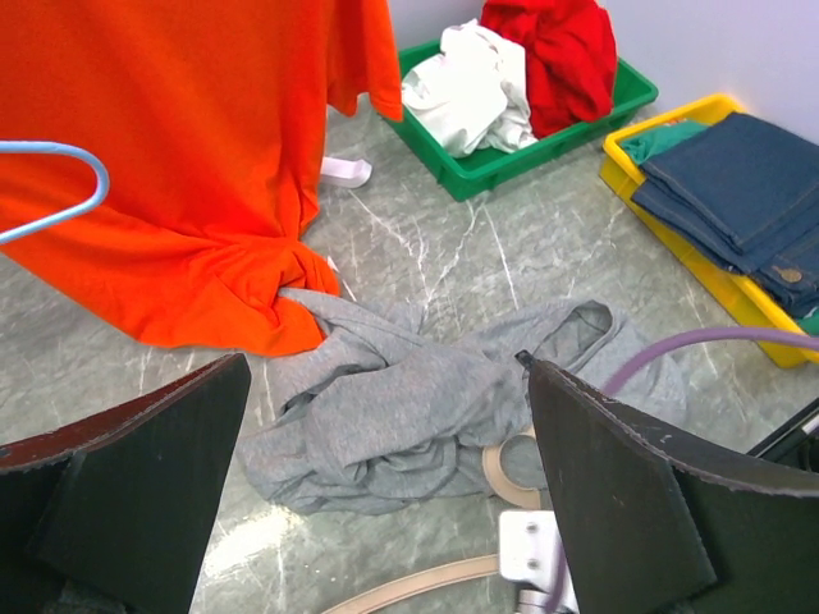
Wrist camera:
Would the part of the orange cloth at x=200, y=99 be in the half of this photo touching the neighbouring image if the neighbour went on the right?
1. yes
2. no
2
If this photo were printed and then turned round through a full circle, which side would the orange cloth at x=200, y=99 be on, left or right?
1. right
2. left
2
